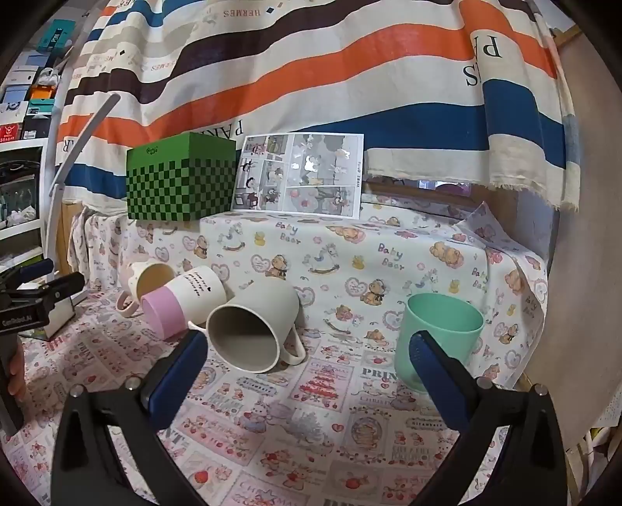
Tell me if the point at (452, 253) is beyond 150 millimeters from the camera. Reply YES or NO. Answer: YES.
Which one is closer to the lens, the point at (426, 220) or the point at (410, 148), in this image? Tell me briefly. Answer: The point at (410, 148), I think.
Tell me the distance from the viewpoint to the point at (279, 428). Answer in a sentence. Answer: The camera is 170 millimeters from the point at (279, 428).
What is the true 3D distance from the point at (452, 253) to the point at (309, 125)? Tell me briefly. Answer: Just about 328 millimeters.
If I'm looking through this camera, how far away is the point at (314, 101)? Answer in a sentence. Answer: That's 362 millimeters.
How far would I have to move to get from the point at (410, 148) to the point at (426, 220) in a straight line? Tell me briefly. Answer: Best guess: 119 millimeters.
